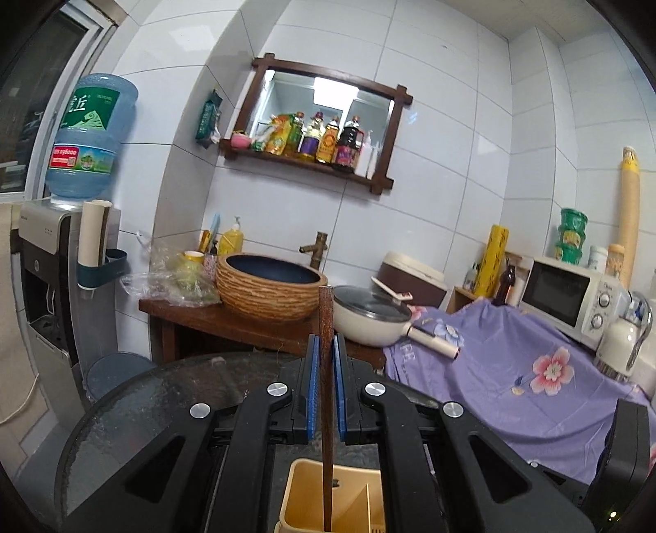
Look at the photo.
Along the camera's viewing axis, the dark wooden chopstick at <326, 369> is 11.8 cm out.
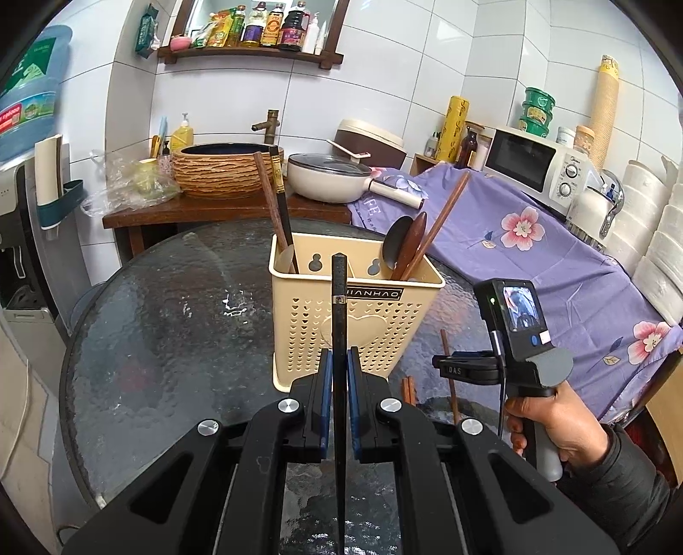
Along the camera's viewing axis, point <556, 214> is 64.1 cm out.
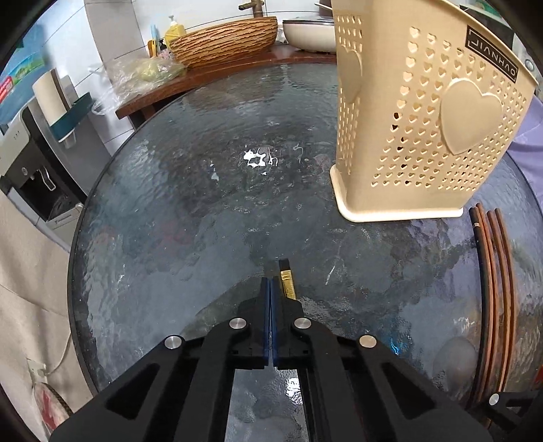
Along the camera's viewing axis, the tall cream plastic basket at <424, 119> is 7.1 cm out.
